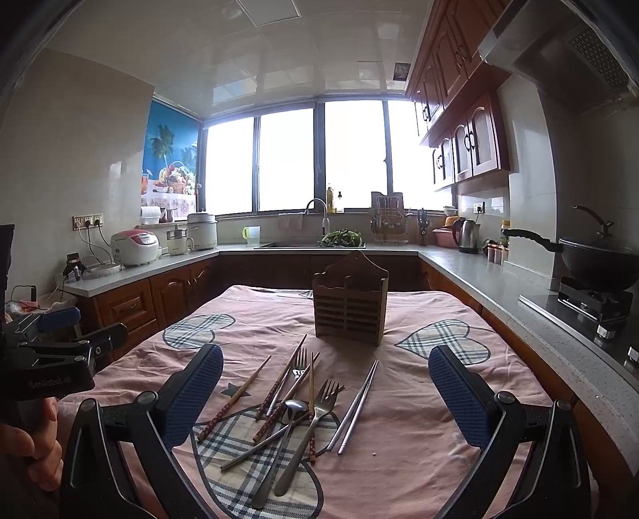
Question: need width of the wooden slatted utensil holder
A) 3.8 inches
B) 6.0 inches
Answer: B)

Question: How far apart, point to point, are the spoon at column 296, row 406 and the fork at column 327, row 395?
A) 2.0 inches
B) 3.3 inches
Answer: A)

